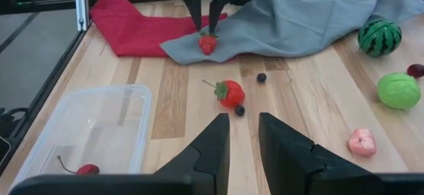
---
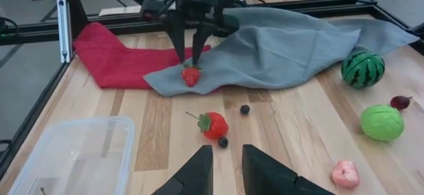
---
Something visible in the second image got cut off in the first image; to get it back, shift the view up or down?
Up.
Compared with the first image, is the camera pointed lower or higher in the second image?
Higher.
